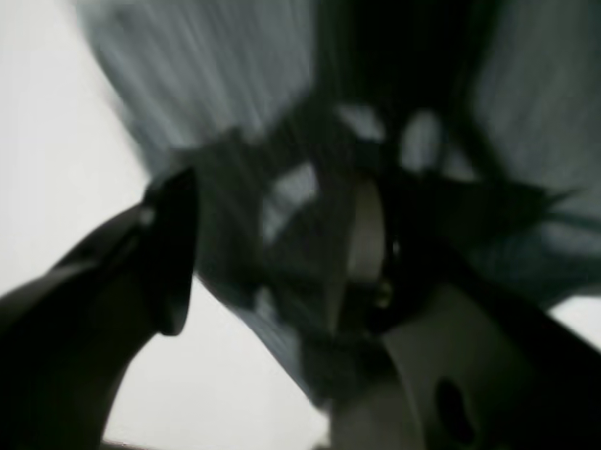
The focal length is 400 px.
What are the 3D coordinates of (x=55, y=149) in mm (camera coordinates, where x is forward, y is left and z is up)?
(200, 131, 40)

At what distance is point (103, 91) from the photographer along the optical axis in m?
0.176

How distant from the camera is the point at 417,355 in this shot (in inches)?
3.26

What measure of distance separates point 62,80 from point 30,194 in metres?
0.074

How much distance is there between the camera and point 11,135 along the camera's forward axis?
0.213 metres

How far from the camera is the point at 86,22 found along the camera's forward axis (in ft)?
0.560

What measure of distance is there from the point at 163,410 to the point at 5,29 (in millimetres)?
218

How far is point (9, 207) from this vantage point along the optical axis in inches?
9.00

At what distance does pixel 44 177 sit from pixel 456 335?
0.732ft

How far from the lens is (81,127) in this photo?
18.8 centimetres

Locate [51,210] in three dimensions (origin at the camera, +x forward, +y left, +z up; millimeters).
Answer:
(211, 140, 8)

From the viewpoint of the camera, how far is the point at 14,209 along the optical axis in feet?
0.743

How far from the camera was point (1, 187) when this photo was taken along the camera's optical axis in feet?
0.749

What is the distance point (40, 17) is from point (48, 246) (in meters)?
0.121

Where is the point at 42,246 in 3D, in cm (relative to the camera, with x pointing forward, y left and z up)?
(22.0, 15.1, -1.2)

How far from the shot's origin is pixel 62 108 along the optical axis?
19.1 centimetres

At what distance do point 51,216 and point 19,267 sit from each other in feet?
0.172

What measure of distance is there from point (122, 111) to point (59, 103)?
0.148ft
